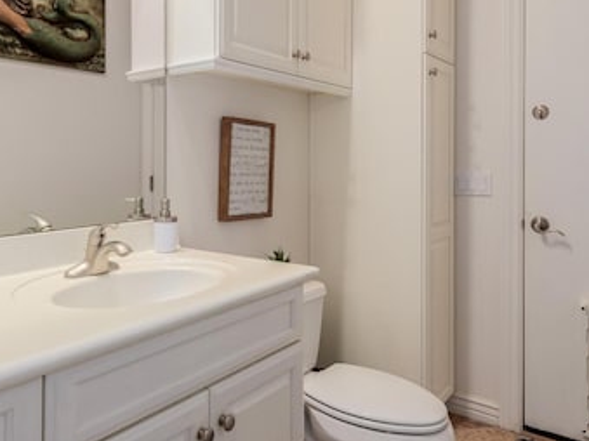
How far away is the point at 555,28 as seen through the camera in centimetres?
221

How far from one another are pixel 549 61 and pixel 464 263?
0.96 metres

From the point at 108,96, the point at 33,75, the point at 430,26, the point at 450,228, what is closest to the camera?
the point at 33,75

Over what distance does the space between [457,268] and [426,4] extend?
121 centimetres

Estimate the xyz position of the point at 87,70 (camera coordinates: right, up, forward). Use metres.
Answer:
(-0.62, 0.45, 1.38)

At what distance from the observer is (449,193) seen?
7.83 ft

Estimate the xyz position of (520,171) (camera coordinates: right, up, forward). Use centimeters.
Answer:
(97, 23, 233)

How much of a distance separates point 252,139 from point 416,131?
665 millimetres

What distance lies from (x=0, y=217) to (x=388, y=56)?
1.62 metres

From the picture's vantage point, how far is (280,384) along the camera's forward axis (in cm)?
130

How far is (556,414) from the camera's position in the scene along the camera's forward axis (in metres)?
2.40

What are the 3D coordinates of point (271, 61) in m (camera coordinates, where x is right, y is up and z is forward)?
(-0.08, 0.55, 1.68)

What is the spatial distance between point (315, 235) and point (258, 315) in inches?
48.2

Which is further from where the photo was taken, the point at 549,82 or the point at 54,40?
the point at 549,82

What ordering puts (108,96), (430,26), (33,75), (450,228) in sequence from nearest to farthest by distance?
(33,75), (108,96), (430,26), (450,228)

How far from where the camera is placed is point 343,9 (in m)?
2.08

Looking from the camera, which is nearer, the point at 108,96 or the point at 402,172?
the point at 108,96

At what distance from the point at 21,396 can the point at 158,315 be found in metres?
0.26

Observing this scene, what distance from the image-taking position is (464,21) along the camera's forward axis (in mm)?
2370

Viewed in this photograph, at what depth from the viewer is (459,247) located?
8.19 ft

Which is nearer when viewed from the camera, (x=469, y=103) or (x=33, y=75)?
(x=33, y=75)

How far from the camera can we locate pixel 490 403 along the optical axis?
8.25 feet

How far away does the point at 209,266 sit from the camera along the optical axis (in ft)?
4.63
